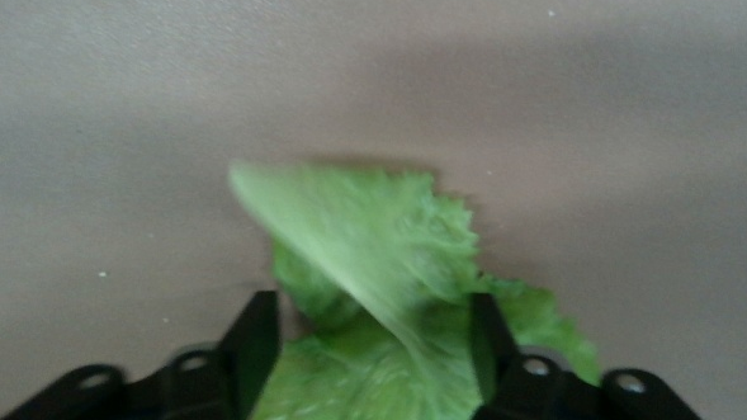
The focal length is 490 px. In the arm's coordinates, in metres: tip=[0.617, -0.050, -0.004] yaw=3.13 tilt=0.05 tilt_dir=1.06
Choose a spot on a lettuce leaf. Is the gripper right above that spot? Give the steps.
Lettuce leaf: at (381, 264)
Going straight down, the gripper lands at: (376, 316)
Offset right in the picture ≈ 0.004 m
Offset up in the picture ≈ 0.028 m
Picture right, in the arm's axes = (cos(yaw), sin(yaw)) = (cos(3.13), sin(3.13)) = (-1.000, 0.012)
Picture up, in the arm's axes = (-sin(yaw), cos(yaw)) = (-0.012, -1.000)
Move = offset right × picture right + offset up × picture up = 0.004 × (-1.000, 0.012) + 0.028 × (-0.012, -1.000) = (-0.004, -0.028) m
New position = tip + move = (0.617, -0.050) + (-0.004, -0.028) = (0.613, -0.078) m
Length of the move = √((-0.004)² + (-0.028)²) = 0.028 m
Lined up (within 0.02 m)? 0.028 ≥ 0.02, so no
